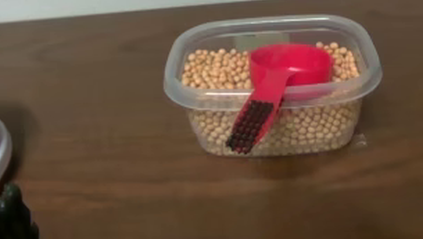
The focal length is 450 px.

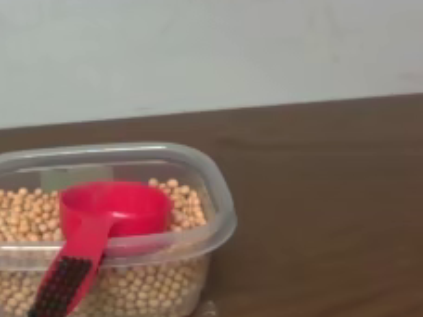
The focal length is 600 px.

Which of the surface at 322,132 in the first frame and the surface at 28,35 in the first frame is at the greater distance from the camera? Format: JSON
{"result": "surface at 28,35 in the first frame"}

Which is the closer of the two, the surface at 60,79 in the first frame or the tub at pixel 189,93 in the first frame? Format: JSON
{"result": "tub at pixel 189,93 in the first frame"}

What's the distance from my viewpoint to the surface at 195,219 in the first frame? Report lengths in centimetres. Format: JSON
{"result_cm": 31.8}

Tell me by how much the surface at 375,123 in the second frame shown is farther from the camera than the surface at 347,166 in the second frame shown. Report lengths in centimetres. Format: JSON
{"result_cm": 8.5}

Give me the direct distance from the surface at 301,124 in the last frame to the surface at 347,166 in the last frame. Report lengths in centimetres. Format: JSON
{"result_cm": 8.9}

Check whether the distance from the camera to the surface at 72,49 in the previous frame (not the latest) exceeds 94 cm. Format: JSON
{"result": false}

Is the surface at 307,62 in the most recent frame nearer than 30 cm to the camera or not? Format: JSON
{"result": false}

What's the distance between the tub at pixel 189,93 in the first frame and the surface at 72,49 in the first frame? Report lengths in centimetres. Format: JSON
{"result_cm": 28.5}

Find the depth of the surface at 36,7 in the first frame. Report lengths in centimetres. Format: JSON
{"result_cm": 61.3}

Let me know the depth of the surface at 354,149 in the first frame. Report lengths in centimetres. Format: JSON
{"result_cm": 34.8}

